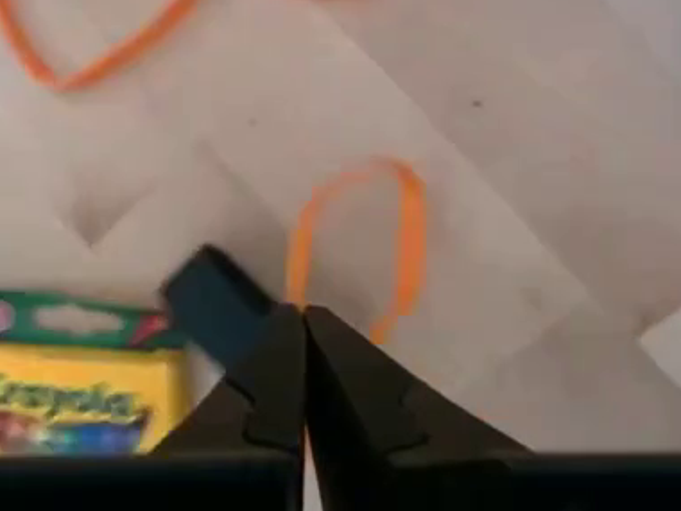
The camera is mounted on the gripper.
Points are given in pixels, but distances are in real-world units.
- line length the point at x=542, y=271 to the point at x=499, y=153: 3.2 centimeters
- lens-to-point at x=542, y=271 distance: 15.7 centimeters
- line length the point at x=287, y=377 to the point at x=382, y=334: 8.8 centimeters
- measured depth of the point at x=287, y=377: 7.6 centimeters
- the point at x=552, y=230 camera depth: 15.5 centimeters
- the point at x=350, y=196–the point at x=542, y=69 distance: 5.6 centimeters
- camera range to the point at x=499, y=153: 15.3 centimeters
